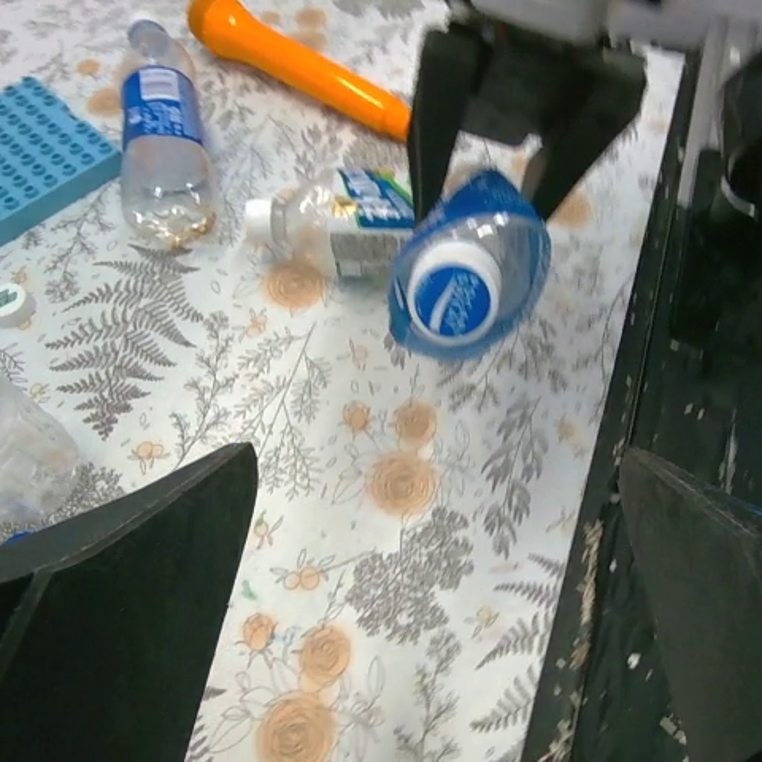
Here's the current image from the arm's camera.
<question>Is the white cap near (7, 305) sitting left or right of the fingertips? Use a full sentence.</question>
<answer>The white cap near (7, 305) is positioned to the gripper's left.</answer>
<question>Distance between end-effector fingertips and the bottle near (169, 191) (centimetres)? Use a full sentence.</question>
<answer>Distance from the claw tips to the bottle near (169, 191) is estimated at 37.2 cm.</answer>
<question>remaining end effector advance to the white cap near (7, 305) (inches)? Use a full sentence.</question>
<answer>For the fingertips to be even with the white cap near (7, 305), the arm must advance 9.0 in.</answer>
